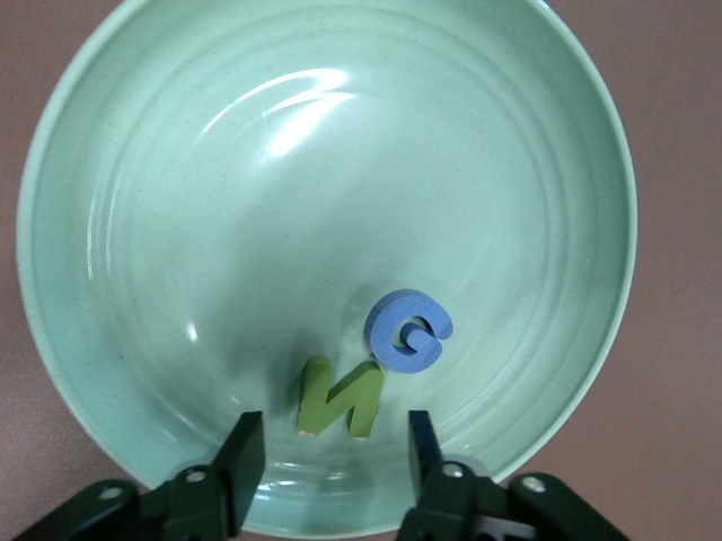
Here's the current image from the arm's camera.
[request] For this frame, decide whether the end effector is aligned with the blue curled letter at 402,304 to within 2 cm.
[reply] No.
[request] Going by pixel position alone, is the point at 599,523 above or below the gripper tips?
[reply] Below.
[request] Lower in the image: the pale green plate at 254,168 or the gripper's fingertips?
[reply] The gripper's fingertips.
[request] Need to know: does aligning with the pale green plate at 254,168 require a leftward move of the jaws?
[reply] Yes.
